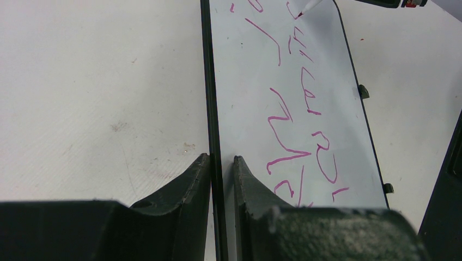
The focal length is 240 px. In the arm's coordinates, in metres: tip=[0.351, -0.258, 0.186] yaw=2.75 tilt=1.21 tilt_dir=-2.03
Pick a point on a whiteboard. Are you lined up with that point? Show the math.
Whiteboard: pixel (292, 123)
Spot straight below the gripper: (221, 160)
Gap right in the image ≈ 0.068 m
Gap up in the image ≈ 0.043 m
Image right, in the arm's axes = (cos(yaw), sin(yaw)) = (cos(2.75), sin(2.75)) = (-0.924, 0.382)
Image up, in the arm's axes = (-sin(yaw), cos(yaw)) = (-0.382, -0.924)
Move = gap right × image right + gap up × image up = 0.068 × (-0.924, 0.382) + 0.043 × (-0.382, -0.924) = (-0.079, -0.014) m
Goal = tip + move = (0.351, -0.258) + (-0.079, -0.014) = (0.272, -0.272) m
Distance to move = √((-0.079)² + (-0.014)²) = 0.080 m
Lined up (within 0.02 m)? 0.080 ≥ 0.02, so no
